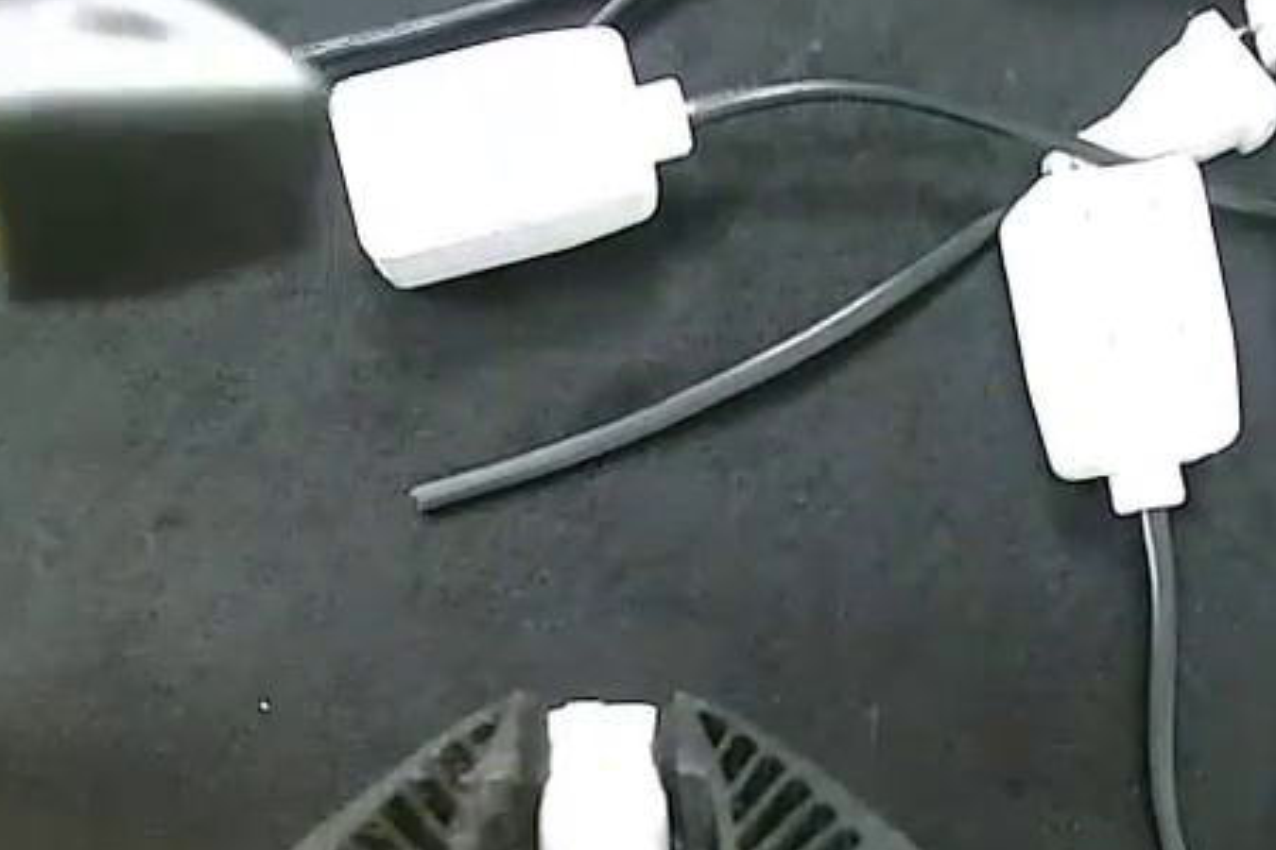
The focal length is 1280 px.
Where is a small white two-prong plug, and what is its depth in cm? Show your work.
Position in the image: (596, 834)
Edges: (537, 833), (670, 833)
Apparent size = 670 - 537 = 133 px
Real size: about 1.2 cm
Depth = focal length * real size / apparent size = 1280 * 1.2 / 133 = 11.5 cm
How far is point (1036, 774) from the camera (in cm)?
21.8
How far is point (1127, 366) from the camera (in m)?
0.209
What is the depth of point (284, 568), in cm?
22.0
